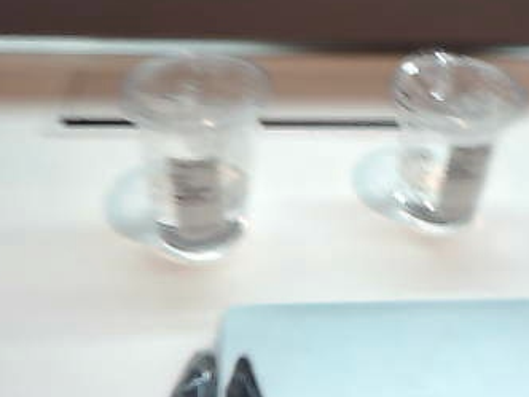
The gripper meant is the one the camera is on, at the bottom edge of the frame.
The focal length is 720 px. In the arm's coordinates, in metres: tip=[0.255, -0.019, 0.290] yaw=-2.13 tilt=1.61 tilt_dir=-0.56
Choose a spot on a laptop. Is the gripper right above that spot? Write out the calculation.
Laptop: pixel (488, 381)
Where the gripper would land: below the picture
Error right in the picture ≈ 0.116 m
Error up in the picture ≈ 0.214 m
Picture right, in the arm's axes = (cos(yaw), sin(yaw)) = (cos(-2.13), sin(-2.13)) = (-0.531, -0.848)
Picture up, in the arm's axes = (-sin(yaw), cos(yaw)) = (0.848, -0.531)
Move = error right × picture right + error up × picture up = 0.116 × (-0.531, -0.848) + 0.214 × (0.848, -0.531) = (0.120, -0.212) m
New position = tip + move = (0.255, -0.019) + (0.120, -0.212) = (0.375, -0.231) m
Length of the move = √(0.120² + (-0.212)²) = 0.244 m
Lined up (within 0.02 m)? 0.244 ≥ 0.02, so no
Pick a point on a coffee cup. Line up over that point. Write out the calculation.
Coffee cup: pixel (454, 137)
Where the gripper would land: below the picture
Error right in the picture ≈ 0.113 m
Error up in the picture ≈ 0.340 m
Picture right, in the arm's axes = (cos(yaw), sin(yaw)) = (cos(-2.13), sin(-2.13)) = (-0.531, -0.848)
Picture up, in the arm's axes = (-sin(yaw), cos(yaw)) = (0.848, -0.531)
Move = error right × picture right + error up × picture up = 0.113 × (-0.531, -0.848) + 0.340 × (0.848, -0.531) = (0.228, -0.276) m
New position = tip + move = (0.255, -0.019) + (0.228, -0.276) = (0.483, -0.295) m
Length of the move = √(0.228² + (-0.276)²) = 0.358 m
Already lined up (within 0.02 m)? 0.358 ≥ 0.02, so no
